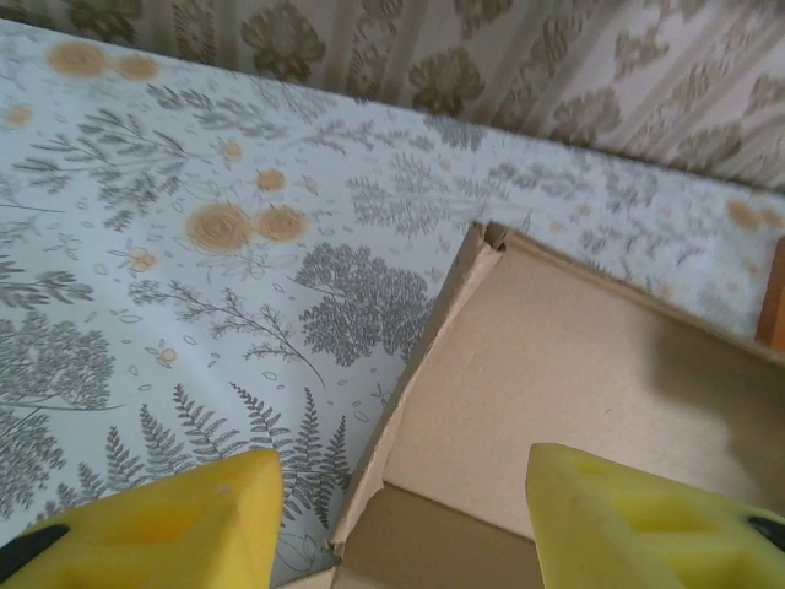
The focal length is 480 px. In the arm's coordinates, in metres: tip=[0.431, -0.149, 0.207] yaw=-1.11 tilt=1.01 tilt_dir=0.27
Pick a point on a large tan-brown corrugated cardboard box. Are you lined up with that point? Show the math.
Large tan-brown corrugated cardboard box: at (537, 350)
Where the gripper would land if lowered vertically: (305, 535)
Error right in the image ≈ 0.094 m
Error up in the image ≈ 0.074 m
Image right, in the arm's axes = (cos(yaw), sin(yaw)) = (cos(-1.11), sin(-1.11)) = (0.445, -0.896)
Image up, in the arm's axes = (-sin(yaw), cos(yaw)) = (0.896, 0.445)
Move = error right × image right + error up × image up = 0.094 × (0.445, -0.896) + 0.074 × (0.896, 0.445) = (0.108, -0.051) m
Target = tip + move = (0.431, -0.149) + (0.108, -0.051) = (0.539, -0.200) m
Distance to move = √(0.108² + (-0.051)²) = 0.119 m
Lined up (within 0.02 m)? 0.119 ≥ 0.02, so no
